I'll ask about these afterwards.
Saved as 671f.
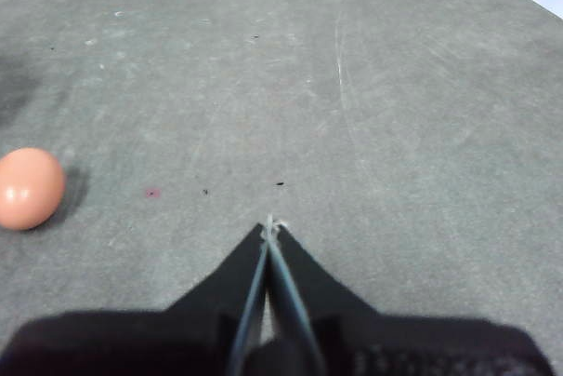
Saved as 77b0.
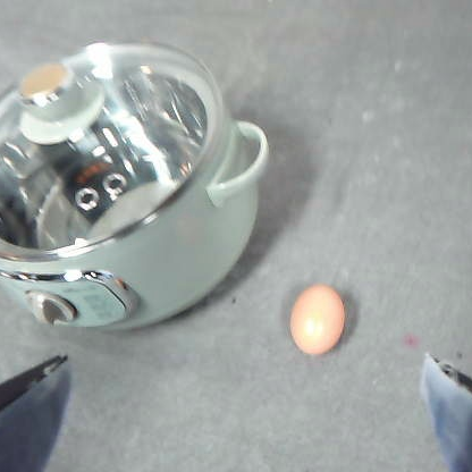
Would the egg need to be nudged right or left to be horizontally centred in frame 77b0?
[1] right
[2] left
[2] left
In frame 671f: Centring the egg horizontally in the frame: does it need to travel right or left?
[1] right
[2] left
[1] right
